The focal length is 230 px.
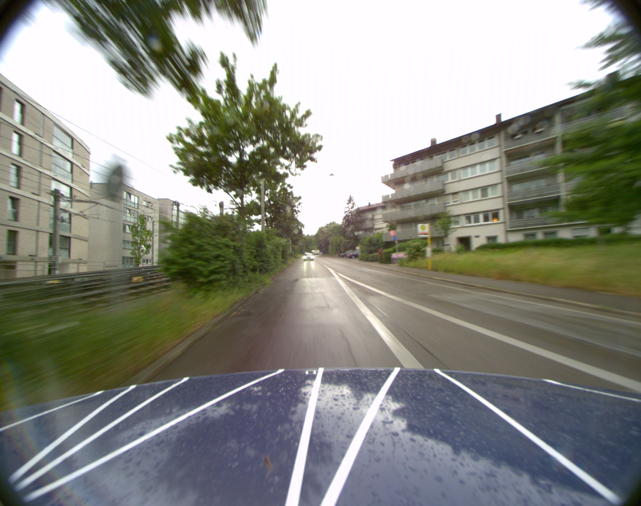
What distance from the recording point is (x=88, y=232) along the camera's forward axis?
28.8 metres

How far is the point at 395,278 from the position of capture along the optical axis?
10.6 metres

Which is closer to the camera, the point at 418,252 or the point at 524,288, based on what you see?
the point at 524,288

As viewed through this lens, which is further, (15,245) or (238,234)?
(15,245)

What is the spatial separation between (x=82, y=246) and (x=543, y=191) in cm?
5144

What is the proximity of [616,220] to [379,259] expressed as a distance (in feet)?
60.0

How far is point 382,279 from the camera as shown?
10.4 m

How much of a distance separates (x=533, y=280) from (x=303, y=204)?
16.9m

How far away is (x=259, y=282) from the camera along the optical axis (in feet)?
35.1

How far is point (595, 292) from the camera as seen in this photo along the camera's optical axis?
6.26 metres

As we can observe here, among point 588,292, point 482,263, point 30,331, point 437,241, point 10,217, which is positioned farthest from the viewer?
point 437,241

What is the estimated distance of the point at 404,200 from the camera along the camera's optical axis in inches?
1257

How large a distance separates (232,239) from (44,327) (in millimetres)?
5466

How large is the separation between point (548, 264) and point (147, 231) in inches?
1852

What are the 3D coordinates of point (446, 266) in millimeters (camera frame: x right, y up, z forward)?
(7971, -724, 14338)

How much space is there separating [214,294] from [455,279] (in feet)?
32.9

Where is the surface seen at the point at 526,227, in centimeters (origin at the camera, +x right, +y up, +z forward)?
(2093, 282, 2297)

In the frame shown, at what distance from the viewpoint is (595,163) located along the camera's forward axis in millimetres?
7342

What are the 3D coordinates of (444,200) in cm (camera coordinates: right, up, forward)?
(1462, 660, 2673)

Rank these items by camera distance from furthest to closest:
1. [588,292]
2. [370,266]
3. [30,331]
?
[370,266]
[588,292]
[30,331]

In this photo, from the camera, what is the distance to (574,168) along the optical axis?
9.30 metres

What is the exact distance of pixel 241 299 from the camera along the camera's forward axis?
24.2 feet
